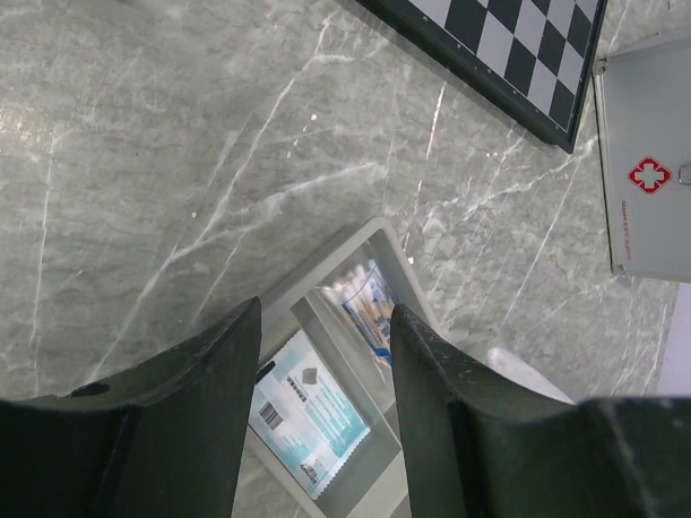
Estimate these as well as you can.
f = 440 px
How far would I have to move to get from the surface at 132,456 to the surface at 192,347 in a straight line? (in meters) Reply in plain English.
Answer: The distance separating the surface at 132,456 and the surface at 192,347 is roughly 0.041 m.
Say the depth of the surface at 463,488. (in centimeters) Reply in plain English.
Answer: Relative to the camera, the surface at 463,488 sits at a depth of 6.2 cm.
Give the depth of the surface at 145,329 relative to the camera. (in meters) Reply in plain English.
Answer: In this image, the depth of the surface at 145,329 is roughly 0.227 m.
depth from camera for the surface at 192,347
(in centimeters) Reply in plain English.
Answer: The surface at 192,347 is at a depth of 10.0 cm.
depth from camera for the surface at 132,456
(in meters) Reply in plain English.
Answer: The depth of the surface at 132,456 is 0.059 m.
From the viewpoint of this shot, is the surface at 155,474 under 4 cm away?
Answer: No
